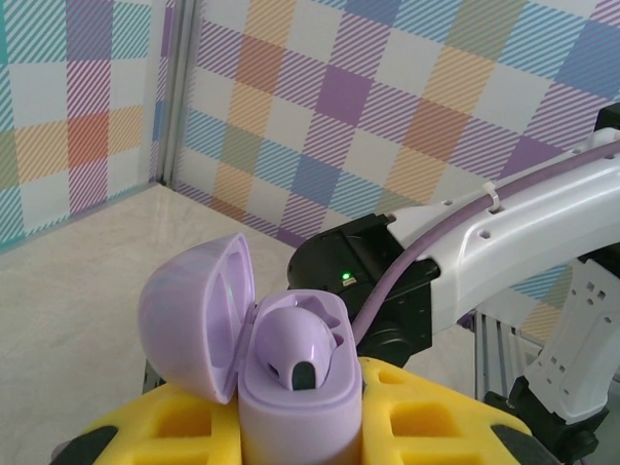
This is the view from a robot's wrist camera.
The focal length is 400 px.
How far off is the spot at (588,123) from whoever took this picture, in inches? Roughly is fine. 25 inches
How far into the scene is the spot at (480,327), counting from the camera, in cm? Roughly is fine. 77 centimetres
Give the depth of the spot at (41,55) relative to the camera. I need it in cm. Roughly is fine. 54 centimetres
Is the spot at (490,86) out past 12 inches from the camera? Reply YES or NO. YES
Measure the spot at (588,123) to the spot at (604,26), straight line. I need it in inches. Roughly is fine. 5 inches
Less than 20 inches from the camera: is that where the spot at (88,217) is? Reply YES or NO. NO
